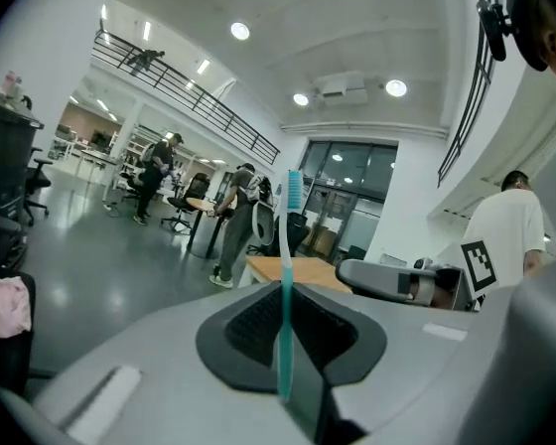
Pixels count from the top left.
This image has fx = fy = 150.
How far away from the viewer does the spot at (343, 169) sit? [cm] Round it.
Close to 486 cm.

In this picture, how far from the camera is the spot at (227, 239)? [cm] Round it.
It's about 165 cm away.

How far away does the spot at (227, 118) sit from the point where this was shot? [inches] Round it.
175 in from the camera.

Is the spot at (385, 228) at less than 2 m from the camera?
no

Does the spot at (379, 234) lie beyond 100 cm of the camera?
yes

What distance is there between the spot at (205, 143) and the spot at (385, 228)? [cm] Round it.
~618 cm

